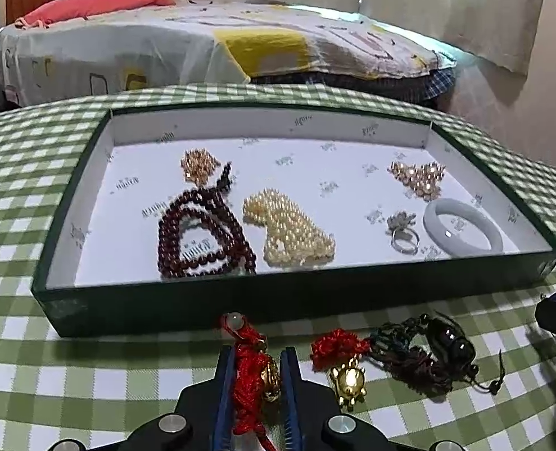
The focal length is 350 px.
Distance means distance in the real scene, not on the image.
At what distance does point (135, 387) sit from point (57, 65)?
43.14 inches

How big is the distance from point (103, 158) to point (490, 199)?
1.078 feet

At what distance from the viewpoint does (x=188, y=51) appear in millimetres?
513

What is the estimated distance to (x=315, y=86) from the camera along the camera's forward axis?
0.534 m

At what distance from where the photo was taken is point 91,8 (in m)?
1.450

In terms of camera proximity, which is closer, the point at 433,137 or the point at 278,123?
the point at 278,123

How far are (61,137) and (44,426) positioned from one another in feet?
0.968

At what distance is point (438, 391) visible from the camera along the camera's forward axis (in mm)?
136

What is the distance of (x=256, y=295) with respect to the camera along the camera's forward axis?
0.140 m

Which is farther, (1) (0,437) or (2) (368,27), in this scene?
(2) (368,27)

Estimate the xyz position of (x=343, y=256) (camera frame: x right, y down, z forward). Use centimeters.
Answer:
(3.8, 1.8, 20.0)

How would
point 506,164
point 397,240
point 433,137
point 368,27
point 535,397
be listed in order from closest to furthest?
point 535,397 → point 397,240 → point 433,137 → point 506,164 → point 368,27

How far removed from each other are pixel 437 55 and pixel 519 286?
1509 millimetres

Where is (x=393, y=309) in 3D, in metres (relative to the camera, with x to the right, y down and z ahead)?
(0.062, 0.043, 0.173)

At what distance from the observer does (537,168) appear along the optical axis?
44.9cm

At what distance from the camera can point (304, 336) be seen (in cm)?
15.4

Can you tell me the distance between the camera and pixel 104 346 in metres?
0.134

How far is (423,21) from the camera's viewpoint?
1.345m

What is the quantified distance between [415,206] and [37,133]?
1.258ft

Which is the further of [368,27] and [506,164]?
[368,27]

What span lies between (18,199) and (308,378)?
0.242 meters

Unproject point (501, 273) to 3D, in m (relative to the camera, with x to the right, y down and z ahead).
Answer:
(0.138, 0.025, 0.180)

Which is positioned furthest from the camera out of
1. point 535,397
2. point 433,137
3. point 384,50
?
point 384,50
